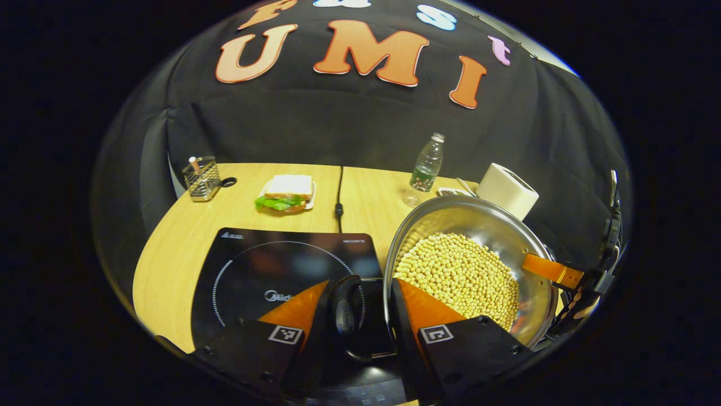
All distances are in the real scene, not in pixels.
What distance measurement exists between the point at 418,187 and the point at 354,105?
39.0cm

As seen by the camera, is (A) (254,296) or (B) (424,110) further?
(B) (424,110)

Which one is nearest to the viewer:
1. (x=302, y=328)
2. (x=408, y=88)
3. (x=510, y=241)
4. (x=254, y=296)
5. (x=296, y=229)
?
(x=302, y=328)

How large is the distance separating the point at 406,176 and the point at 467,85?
538 millimetres

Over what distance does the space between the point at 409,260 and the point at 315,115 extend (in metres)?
0.590

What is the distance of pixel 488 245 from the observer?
0.814ft

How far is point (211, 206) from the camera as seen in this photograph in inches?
13.66

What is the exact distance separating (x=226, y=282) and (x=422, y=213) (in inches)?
10.98

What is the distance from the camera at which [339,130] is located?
1.970 feet

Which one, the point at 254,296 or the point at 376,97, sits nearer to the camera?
the point at 254,296

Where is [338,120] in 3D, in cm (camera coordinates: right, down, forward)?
(-7.4, -33.8, 57.6)

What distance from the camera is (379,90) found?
0.502 meters

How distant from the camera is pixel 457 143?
65.6 cm

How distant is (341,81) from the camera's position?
472 mm

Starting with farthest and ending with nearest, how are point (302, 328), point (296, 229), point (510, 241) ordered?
point (296, 229) → point (510, 241) → point (302, 328)

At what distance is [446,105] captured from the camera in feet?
1.760

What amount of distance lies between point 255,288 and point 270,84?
660mm

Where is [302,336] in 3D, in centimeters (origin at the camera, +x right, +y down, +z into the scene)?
(-2.7, 7.2, 6.1)

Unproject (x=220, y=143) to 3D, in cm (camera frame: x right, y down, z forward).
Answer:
(-56.6, -28.2, 53.0)

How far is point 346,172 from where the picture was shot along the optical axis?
2.039 ft

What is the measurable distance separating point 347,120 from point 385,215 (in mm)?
406

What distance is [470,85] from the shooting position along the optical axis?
1.553ft

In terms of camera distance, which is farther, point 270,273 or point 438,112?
point 438,112
